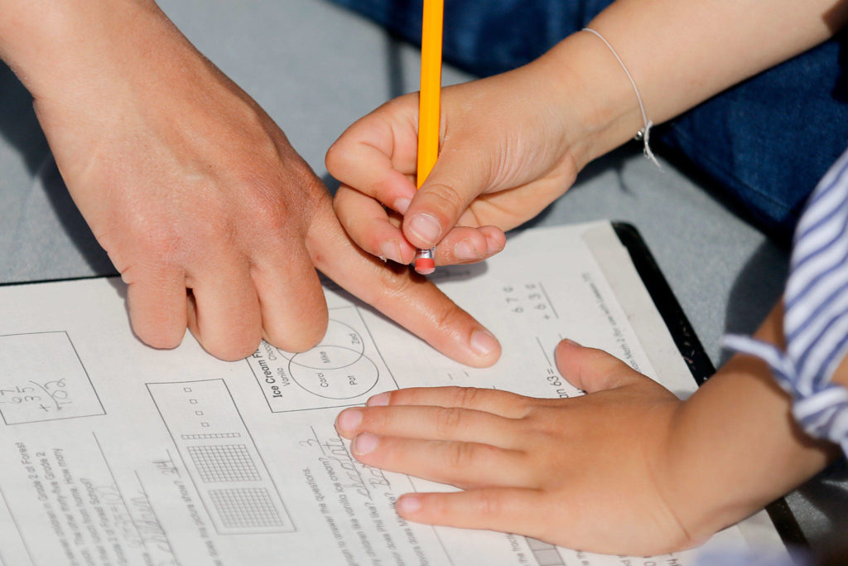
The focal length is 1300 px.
Distance from camera to point <400, 135>: does it exceed 0.3m? True or false?
Answer:
true
The silver bracelet is how far from the camera?
Answer:
Seen from the camera, the silver bracelet lies at a depth of 0.427m.
Depth estimate for point <644, 426>, please.
Answer:
From the viewpoint of this photo, point <644, 426> is 0.331m away.
The silver bracelet at <645, 120> from point <431, 311>, distance?
Answer:
The straight-line distance between the silver bracelet at <645, 120> and point <431, 311> is 0.108m.
What distance is there between point <644, 426> and point <400, 135>?
Answer:
The actual distance between point <644, 426> and point <400, 135> is close to 0.113m.
